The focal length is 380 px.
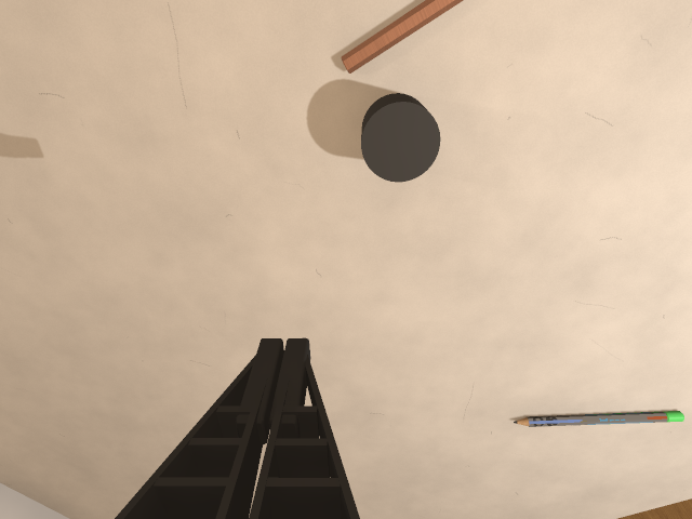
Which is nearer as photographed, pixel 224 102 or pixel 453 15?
pixel 453 15

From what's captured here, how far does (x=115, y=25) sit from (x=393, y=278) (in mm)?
216

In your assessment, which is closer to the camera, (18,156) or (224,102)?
(224,102)

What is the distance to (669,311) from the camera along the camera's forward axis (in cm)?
27.1

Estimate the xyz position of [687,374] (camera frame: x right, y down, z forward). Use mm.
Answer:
(271, 91, 300)

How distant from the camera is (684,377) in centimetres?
30.1

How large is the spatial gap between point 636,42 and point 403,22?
0.390 feet

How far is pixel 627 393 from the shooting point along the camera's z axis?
0.313 meters

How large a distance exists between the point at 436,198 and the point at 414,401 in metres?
0.187

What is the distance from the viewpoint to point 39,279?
0.921ft

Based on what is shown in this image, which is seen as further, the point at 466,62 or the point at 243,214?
the point at 243,214

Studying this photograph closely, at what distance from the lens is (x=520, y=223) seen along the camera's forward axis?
24.2 centimetres

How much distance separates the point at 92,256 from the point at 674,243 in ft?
1.293

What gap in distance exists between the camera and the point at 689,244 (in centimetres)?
24.4

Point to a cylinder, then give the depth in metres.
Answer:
(399, 137), 0.185 metres

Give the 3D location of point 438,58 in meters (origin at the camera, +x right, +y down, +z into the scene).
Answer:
(0.049, -0.105, 0.198)

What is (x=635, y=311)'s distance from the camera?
27.2 cm

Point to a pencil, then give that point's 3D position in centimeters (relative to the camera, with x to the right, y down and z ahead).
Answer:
(602, 418), at (21.8, 13.5, 32.0)

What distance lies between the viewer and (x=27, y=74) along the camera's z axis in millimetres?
210
